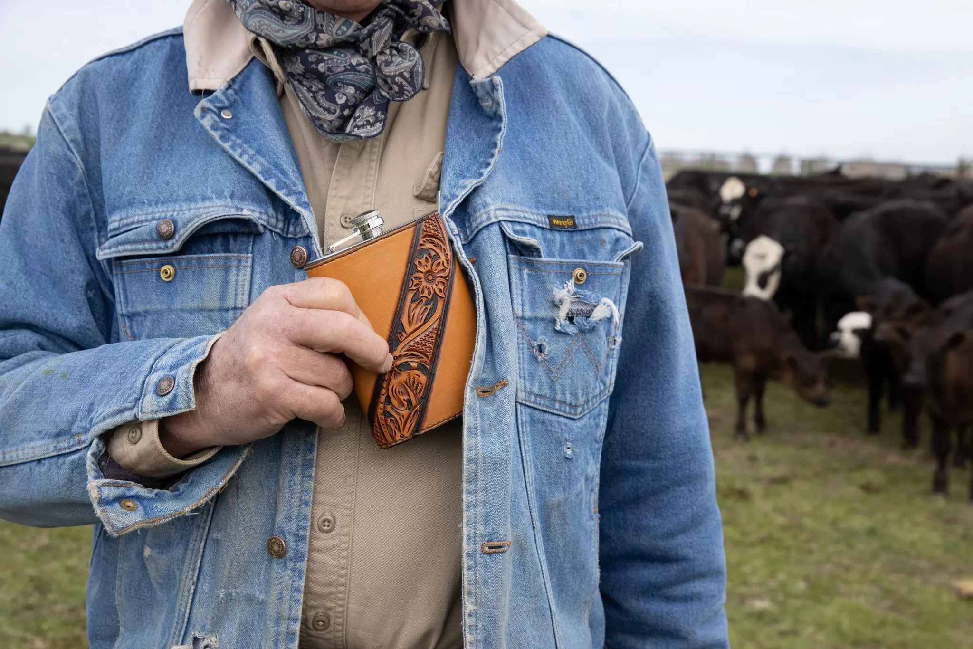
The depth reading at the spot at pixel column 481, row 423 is 919 mm.
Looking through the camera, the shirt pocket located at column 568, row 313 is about 977 mm away.
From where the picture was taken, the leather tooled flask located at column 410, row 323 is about 896 mm away.
